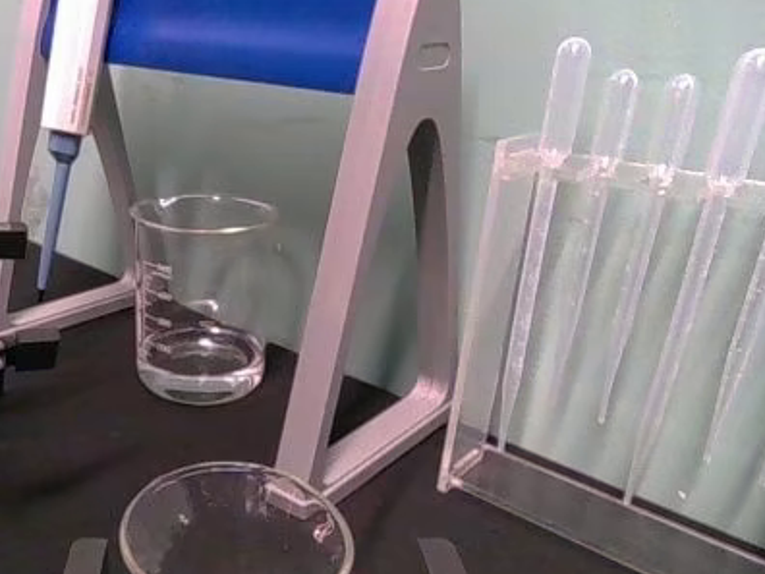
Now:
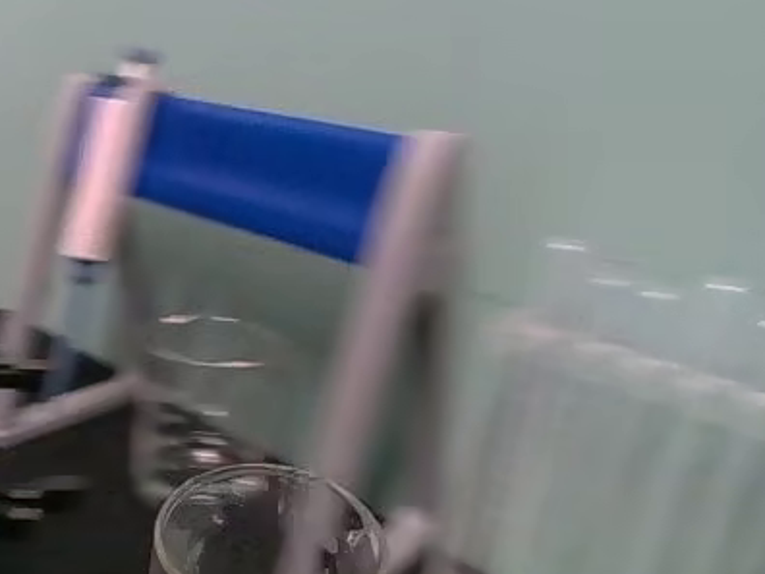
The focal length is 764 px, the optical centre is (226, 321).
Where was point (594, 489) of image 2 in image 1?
[621, 336]
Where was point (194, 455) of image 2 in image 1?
[192, 344]
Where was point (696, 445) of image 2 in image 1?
[733, 271]
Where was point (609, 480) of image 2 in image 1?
[638, 323]
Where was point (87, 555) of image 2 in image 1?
[85, 440]
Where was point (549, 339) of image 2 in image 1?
[568, 159]
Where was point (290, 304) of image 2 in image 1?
[289, 181]
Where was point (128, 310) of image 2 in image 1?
[120, 206]
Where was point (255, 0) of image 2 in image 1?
out of view
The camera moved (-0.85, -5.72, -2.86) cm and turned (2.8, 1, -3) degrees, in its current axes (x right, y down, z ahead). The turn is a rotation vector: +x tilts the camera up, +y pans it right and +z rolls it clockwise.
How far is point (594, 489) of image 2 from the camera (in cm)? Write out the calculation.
Match in image 1: (621, 336)
Lens distortion: small
Corrected for the turn = (621, 336) rotated by (-2.8, -1, 3) degrees = (603, 393)
Shift in y = 393 - 489 = -96 px
Pixels from centre = 393 - 321 = 72 px
Depth = (focal length * move down - pixels from centre * move ahead) / shift = (764 * (-5.72) - 72 * (-2.86)) / (-96) = (-4370.08 - (-205.92)) / (-96) = -4164.16 / (-96) = 43.4 cm
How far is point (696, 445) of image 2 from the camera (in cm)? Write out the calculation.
Match in image 1: (733, 271)
Lens distortion: small
Corrected for the turn = (733, 271) rotated by (-2.8, -1, 3) degrees = (714, 335)
Shift in y = 335 - 445 = -110 px
Pixels from centre = 335 - 321 = 14 px
Depth = (focal length * move down - pixels from centre * move ahead) / shift = (764 * (-5.72) - 14 * (-2.86)) / (-110) = (-4370.08 - (-40.04)) / (-110) = -4330.04 / (-110) = 39.4 cm
